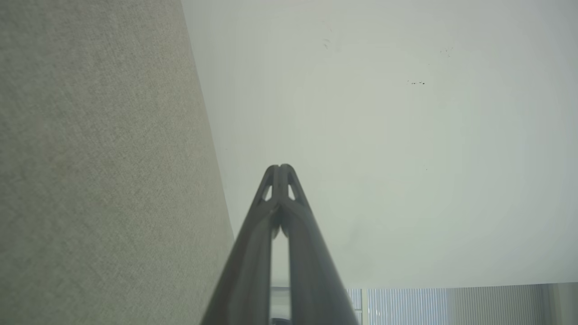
Prompt: In this picture, how far from the camera is point (97, 271)?
Response: 15.2 cm

Prompt: what's the real distance the grey fabric @ (90, 180) to point (195, 184)
Response: 15.8 cm

Prompt: From this vantage point, how far off is the grey fabric @ (90, 180)?
Response: 14.5 cm

